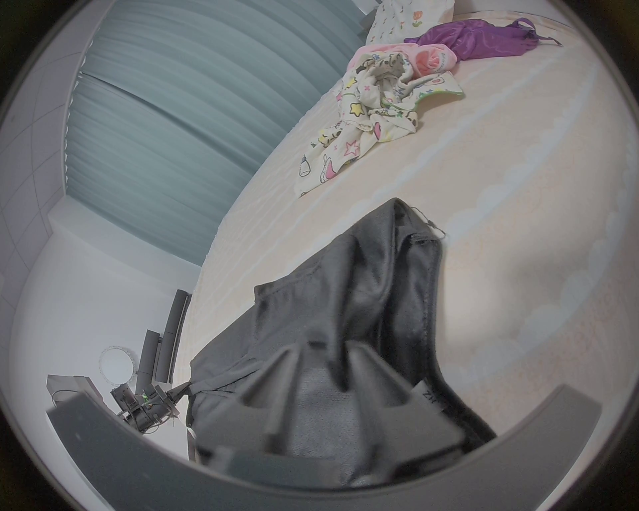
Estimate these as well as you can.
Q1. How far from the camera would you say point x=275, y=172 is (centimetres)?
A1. 57.1 centimetres

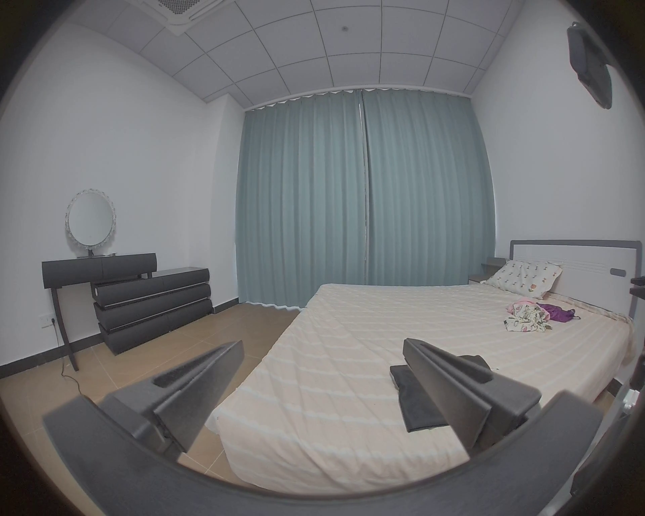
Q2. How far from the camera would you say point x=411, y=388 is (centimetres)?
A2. 34.1 centimetres

